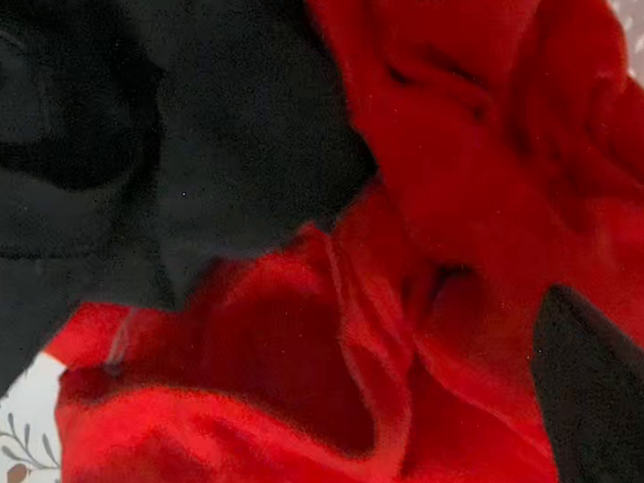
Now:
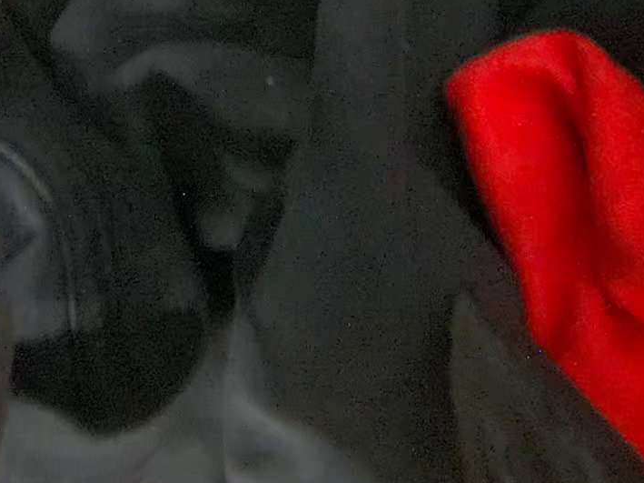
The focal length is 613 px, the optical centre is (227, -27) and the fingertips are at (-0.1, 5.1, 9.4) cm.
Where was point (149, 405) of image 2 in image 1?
[96, 175]
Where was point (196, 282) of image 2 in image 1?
[126, 111]
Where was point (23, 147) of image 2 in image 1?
[1, 27]
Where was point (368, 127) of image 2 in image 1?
out of view
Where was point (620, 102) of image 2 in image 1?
out of view
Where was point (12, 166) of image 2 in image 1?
out of view
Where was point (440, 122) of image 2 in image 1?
out of view
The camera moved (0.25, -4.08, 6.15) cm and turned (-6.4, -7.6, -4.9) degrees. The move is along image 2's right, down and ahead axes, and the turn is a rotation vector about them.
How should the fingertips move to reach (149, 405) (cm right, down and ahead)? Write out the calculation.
Same point in image 1: (96, 175)
Lens distortion: small
Corrected for the turn = (96, 175) rotated by (6.4, 7.6, 4.9) degrees = (169, 90)
Disparity in y = 90 - 405 = -315 px
Pixels from centre = 90 - (-27) = 117 px
Depth = (focal length * move down - pixels from centre * move ahead) / disparity = (613 * (-4.08) - 117 * 6.15) / (-315) = (-2501.04 - 719.55) / (-315) = -3220.59 / (-315) = 10.2 cm
Right of the camera: about -1.3 cm
Down from the camera: about 6.7 cm
Offset = (right, down, depth) - fingertips = (-1.3, 6.7, 10.2) - (-0.1, 5.1, 9.4) = (-1.2, 1.6, 0.8) cm
Would the fingertips close on that exact spot? no
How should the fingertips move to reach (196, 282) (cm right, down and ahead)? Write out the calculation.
Same point in image 1: (126, 111)
Lens distortion: small
Corrected for the turn = (126, 111) rotated by (6.4, 7.6, 4.9) degrees = (201, 34)
Disparity in y = 34 - 282 = -248 px
Pixels from centre = 34 - (-27) = 61 px
Depth = (focal length * move down - pixels from centre * move ahead) / disparity = (613 * (-4.08) - 61 * 6.15) / (-248) = (-2501.04 - 375.15) / (-248) = -2876.19 / (-248) = 11.6 cm
Right of the camera: about -0.6 cm
Down from the camera: about 5.5 cm
Offset = (right, down, depth) - fingertips = (-0.6, 5.5, 11.6) - (-0.1, 5.1, 9.4) = (-0.5, 0.4, 2.2) cm
Would the fingertips close on that exact spot? no
